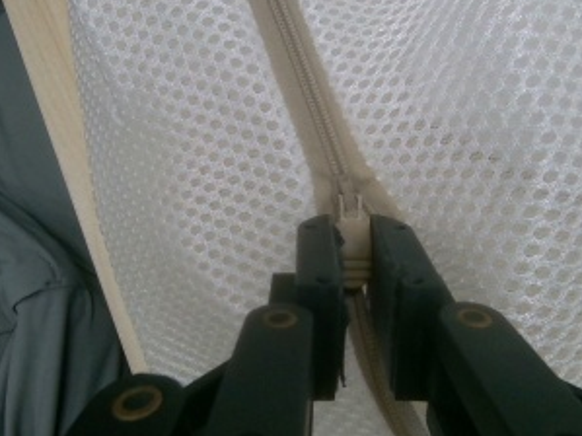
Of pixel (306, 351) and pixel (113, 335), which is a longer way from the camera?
pixel (113, 335)
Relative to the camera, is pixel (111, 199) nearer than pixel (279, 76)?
no
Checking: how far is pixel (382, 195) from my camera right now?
10.2cm
